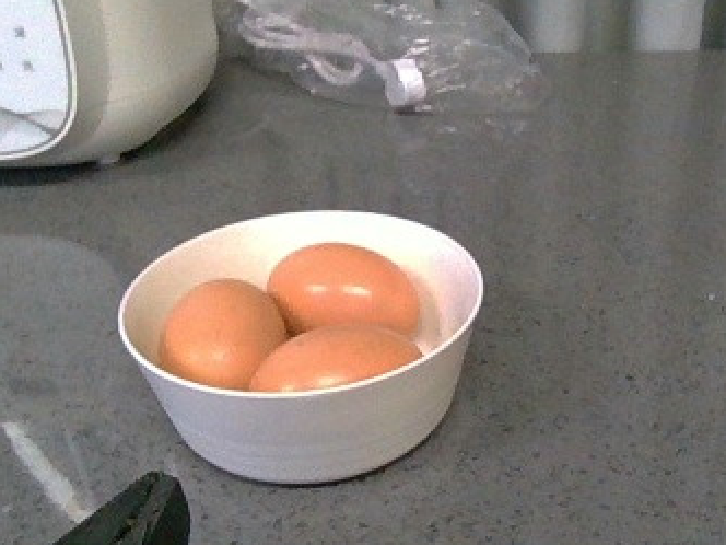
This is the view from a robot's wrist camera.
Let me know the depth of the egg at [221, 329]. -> 281 mm
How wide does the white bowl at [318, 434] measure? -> 105 mm
